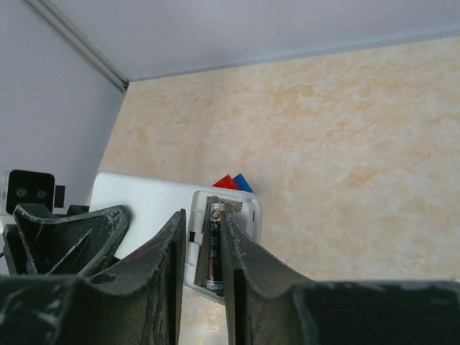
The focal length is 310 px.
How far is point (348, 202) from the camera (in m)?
0.465
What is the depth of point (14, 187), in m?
0.271
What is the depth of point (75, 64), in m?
0.731
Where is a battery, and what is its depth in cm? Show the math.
Location: (214, 283)
Opposite edges: (213, 290), (220, 203)
Span in the image = √((220 - 213)² + (290 - 203)²) = 87 px
Actual span ≈ 4.1 cm
Depth = focal length · actual span / span in the image = 310 · 4.1 / 87 = 14.6 cm
